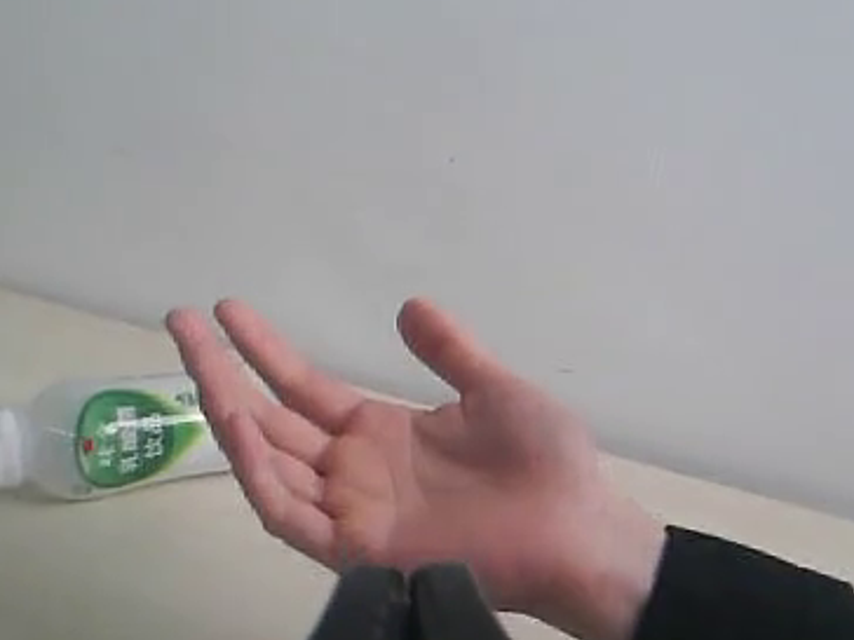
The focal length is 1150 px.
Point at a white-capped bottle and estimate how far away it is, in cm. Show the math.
Pixel: (92, 439)
Opposite edges: (86, 379), (109, 492)
Size in the image = √((109 − 86)² + (492 − 379)²) = 115 px
True size ≈ 6.1 cm
Depth = focal length × true size ÷ size in the image = 1150 × 6.1 ÷ 115 = 61.0 cm
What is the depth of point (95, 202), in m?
0.80
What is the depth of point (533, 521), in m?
0.33
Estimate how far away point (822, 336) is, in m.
0.67
